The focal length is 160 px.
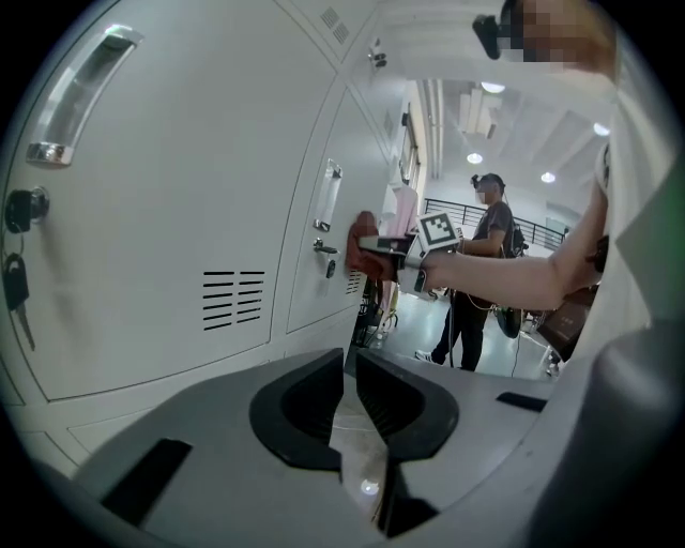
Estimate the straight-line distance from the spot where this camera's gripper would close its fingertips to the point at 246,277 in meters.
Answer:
0.12

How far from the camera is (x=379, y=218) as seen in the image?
0.45m

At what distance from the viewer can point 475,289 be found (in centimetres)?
23.7

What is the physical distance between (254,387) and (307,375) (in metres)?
0.03

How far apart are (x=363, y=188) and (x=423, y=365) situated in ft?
1.12

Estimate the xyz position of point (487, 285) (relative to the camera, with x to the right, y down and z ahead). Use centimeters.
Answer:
(24.6, 2.2, 22.4)

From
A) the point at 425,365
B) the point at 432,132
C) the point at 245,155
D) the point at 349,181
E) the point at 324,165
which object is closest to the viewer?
the point at 425,365

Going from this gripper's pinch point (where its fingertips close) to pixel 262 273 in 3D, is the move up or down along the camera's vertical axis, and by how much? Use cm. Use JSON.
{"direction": "up", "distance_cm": 5.2}

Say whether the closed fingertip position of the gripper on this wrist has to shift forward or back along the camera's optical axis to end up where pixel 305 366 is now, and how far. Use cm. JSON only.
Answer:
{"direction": "back", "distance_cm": 3.3}

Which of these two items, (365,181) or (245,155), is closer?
(245,155)

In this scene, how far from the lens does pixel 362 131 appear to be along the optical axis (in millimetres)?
263

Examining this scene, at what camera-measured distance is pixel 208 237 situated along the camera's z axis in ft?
0.36

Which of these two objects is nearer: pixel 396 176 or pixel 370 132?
pixel 370 132

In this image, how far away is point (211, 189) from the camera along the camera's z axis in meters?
0.10

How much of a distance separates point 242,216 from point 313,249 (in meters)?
0.12

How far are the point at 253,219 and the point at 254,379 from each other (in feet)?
0.45

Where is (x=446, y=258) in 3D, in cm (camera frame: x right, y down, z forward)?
(17.7, -2.4, 25.2)

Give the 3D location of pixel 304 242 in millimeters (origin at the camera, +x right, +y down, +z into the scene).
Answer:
(-54, -41, 214)

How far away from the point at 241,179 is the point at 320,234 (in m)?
0.14

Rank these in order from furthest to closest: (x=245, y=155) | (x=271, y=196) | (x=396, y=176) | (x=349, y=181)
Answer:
(x=396, y=176) → (x=349, y=181) → (x=271, y=196) → (x=245, y=155)

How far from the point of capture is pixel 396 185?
1026mm

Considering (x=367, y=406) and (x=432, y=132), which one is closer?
(x=367, y=406)

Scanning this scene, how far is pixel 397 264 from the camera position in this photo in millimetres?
304

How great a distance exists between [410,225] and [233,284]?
1.18 meters

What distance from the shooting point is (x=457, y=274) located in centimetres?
24.5

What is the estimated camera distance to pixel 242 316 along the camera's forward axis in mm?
153

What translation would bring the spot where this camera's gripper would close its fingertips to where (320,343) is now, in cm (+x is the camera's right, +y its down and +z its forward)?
(-5.9, 9.9, 21.8)
